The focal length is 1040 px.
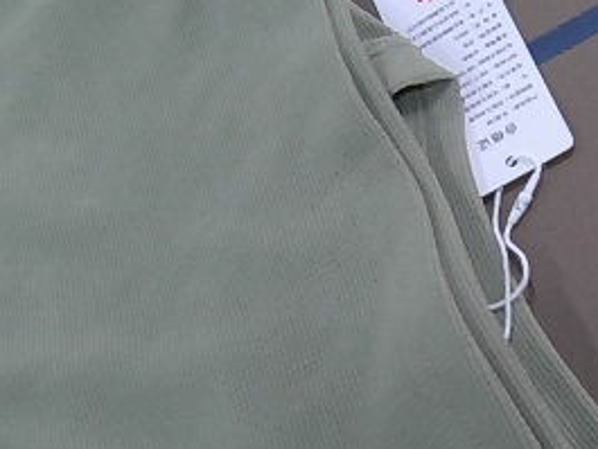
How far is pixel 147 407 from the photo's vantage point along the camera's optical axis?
0.35 meters

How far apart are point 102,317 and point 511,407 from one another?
6.32 inches

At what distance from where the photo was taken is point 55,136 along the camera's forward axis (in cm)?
42.8

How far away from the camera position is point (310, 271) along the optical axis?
0.34 m

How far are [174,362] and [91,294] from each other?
0.158 feet

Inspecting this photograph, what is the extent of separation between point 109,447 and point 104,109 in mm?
137

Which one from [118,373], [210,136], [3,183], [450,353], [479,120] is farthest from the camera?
[3,183]

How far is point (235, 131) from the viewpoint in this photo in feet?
1.25

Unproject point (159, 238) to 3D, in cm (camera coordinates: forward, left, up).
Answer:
(37.8, 4.8, -0.5)

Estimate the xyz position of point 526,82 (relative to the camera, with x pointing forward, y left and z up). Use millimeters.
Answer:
(332, -73, 46)

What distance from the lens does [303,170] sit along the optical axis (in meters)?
0.36

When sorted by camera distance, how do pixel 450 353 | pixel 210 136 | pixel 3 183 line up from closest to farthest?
pixel 450 353 → pixel 210 136 → pixel 3 183

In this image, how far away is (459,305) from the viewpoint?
297mm

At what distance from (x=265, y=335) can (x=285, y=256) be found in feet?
0.09

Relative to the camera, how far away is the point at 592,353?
28.4cm

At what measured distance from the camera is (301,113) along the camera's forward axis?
0.37 m

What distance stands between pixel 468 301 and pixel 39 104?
0.22 metres

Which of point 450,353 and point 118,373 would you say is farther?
point 118,373

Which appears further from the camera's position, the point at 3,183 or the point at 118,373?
the point at 3,183

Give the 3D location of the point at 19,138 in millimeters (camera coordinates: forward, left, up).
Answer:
(439, 108, 33)

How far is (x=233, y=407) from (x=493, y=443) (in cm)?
9.2

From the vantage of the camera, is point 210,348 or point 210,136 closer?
point 210,348

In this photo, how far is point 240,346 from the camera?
0.34 metres
